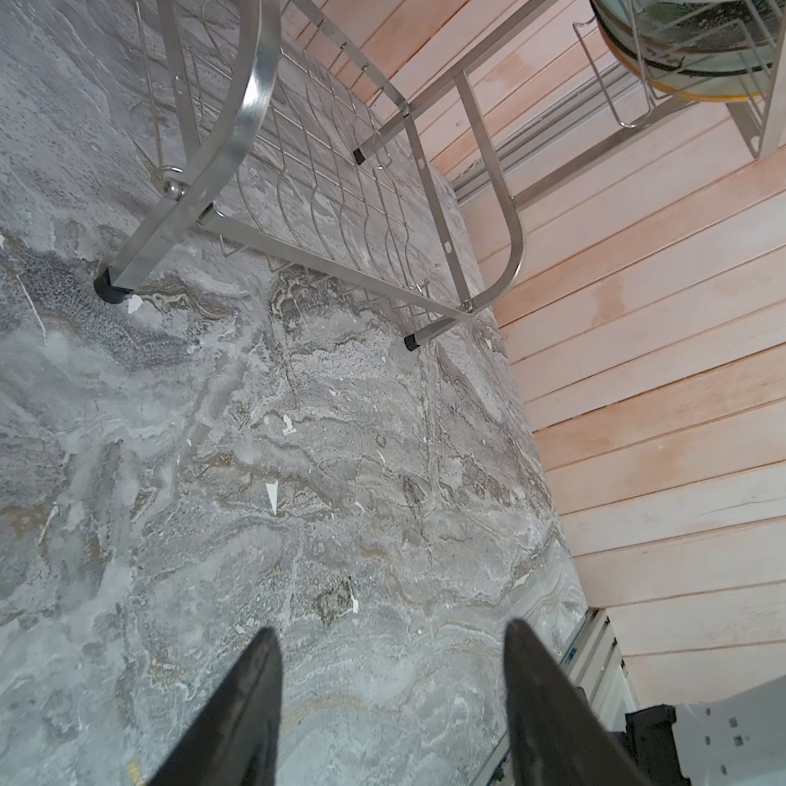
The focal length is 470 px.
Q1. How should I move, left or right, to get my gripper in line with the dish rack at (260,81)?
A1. left

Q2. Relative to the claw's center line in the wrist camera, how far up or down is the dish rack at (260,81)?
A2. 0.102 m up

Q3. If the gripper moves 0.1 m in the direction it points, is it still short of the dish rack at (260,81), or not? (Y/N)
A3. Y

